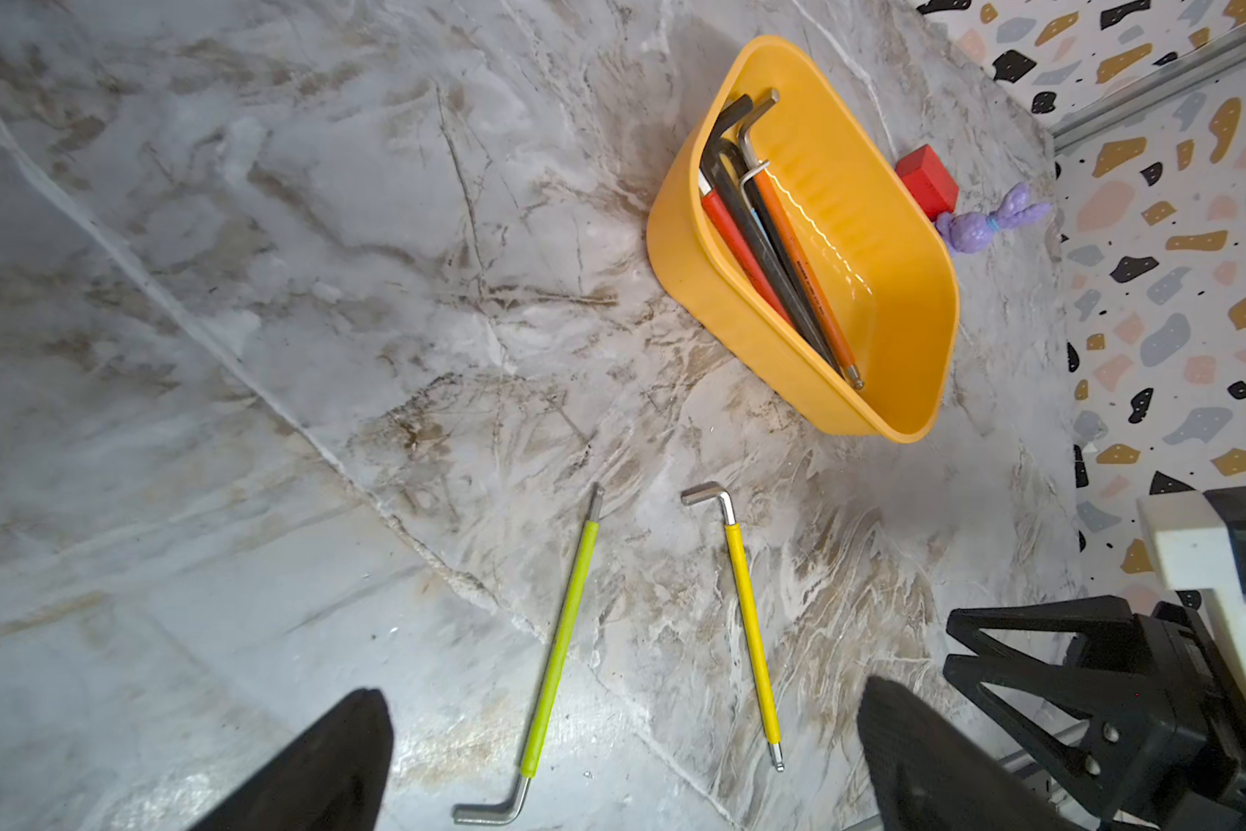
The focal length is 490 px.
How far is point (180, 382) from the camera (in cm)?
19.5
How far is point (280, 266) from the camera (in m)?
0.215
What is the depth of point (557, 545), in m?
0.268
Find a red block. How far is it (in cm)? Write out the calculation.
Position in the image: (929, 182)
Edges: (910, 154), (948, 211)
Size in the image = √((948 - 910)² + (211 - 154)²) = 69 px
Real size ≈ 6.1 cm
Depth = focal length · real size / size in the image = 490 · 6.1 / 69 = 43.3 cm
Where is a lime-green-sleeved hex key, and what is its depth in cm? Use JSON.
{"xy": [470, 813], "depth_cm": 23.3}
